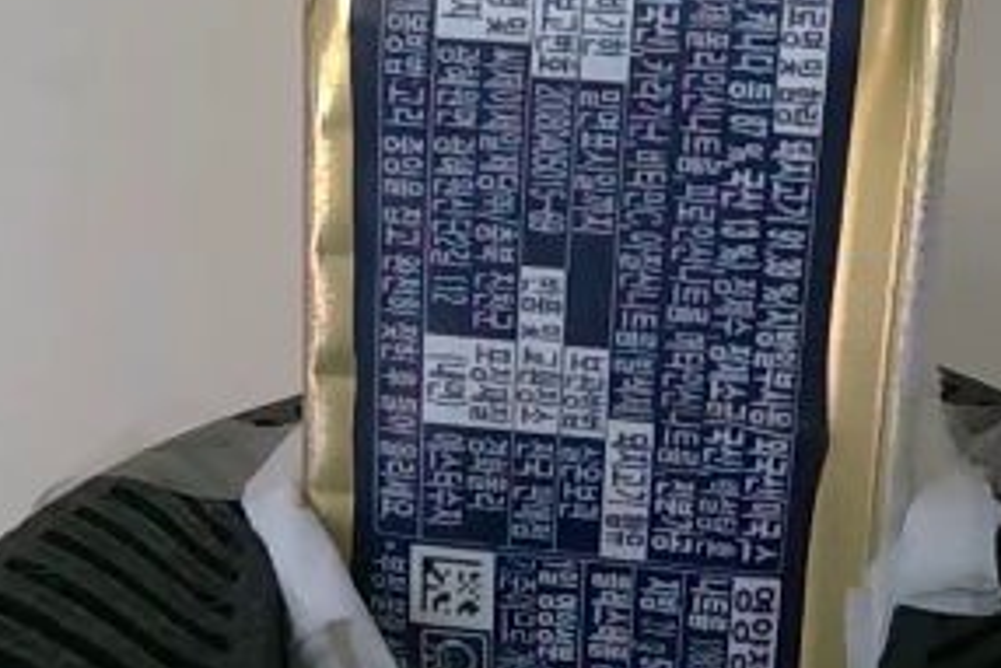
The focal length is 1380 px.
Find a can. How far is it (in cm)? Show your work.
Pixel: (628, 106)
Edges: (306, 353), (932, 388)
Size in the image = sqrt((932 - 306)^2 + (388 - 353)^2) = 627 px
Physical size ≈ 4.5 cm
Distance from the camera = focal length * physical size / size in the image = 1380 * 4.5 / 627 = 9.9 cm
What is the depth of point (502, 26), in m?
0.094
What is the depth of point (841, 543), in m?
0.098
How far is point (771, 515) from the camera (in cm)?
9.8
